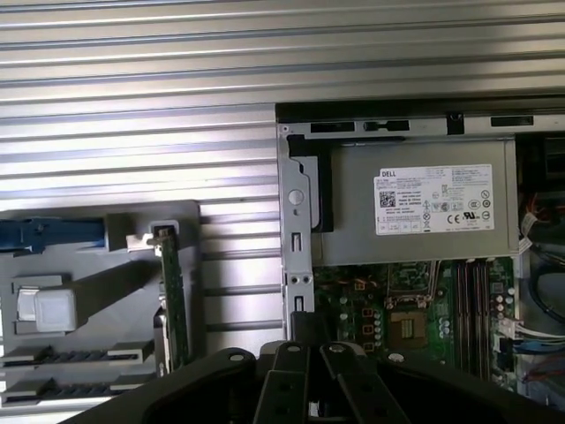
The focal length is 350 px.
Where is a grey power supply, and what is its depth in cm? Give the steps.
Pixel: (415, 212)
Edges: (410, 143), (416, 259)
Size in the image = sqrt((416 - 410)^2 + (259 - 143)^2) = 116 px
Physical size: about 7.5 cm
Depth = focal length * physical size / size in the image = 350 * 7.5 / 116 = 22.6 cm
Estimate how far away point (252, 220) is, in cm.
37.7
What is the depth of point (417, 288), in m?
0.367
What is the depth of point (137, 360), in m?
0.350
